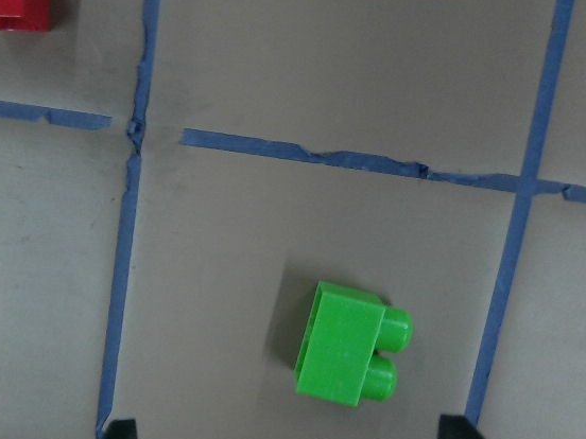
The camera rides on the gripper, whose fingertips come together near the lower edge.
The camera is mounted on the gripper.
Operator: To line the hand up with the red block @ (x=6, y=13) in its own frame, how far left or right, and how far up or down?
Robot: Left: 0.146 m, up: 0.176 m
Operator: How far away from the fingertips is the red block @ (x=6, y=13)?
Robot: Roughly 0.263 m
